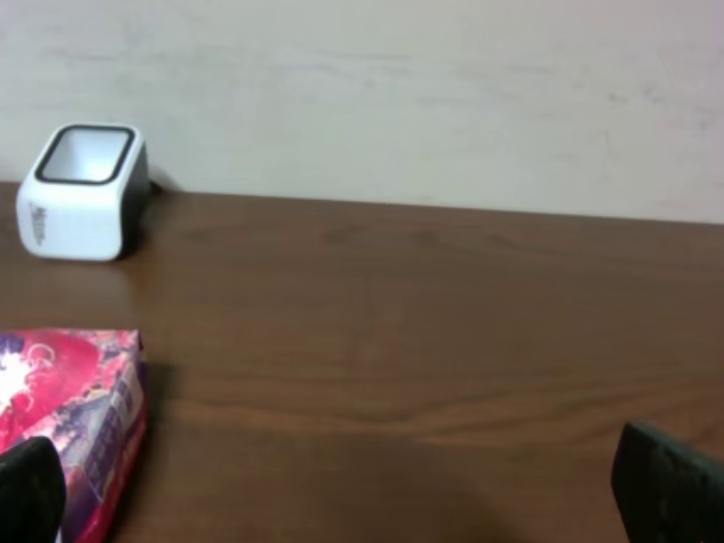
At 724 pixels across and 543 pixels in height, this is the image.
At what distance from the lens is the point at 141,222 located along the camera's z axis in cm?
52.8

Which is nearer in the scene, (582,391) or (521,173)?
(582,391)

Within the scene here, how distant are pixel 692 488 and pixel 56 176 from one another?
19.35 inches

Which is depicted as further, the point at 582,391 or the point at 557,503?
the point at 582,391

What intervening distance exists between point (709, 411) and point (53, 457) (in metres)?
0.390

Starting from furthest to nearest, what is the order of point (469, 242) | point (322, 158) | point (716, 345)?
point (322, 158)
point (469, 242)
point (716, 345)

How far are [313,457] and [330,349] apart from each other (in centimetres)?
9.6

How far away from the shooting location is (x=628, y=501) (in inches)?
3.67

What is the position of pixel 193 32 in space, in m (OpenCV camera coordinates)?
(-0.162, -0.230, 0.521)

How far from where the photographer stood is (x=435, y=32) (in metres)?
0.529

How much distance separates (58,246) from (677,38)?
1.946ft

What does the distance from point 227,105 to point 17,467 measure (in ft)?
1.721

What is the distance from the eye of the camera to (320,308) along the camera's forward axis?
1.393 ft

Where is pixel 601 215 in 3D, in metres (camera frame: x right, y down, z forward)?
(0.263, -0.061, 0.624)

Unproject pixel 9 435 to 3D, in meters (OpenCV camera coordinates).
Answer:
(-0.149, 0.069, 0.220)

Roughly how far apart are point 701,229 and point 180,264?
546mm

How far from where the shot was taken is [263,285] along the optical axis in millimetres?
447

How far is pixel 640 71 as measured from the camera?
21.70 inches

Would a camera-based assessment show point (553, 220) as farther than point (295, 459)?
Yes

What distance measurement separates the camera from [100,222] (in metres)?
0.437

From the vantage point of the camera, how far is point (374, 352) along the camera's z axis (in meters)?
0.384

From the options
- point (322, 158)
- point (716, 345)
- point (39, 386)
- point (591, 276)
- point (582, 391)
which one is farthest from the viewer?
point (322, 158)

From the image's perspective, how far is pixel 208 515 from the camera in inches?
10.33
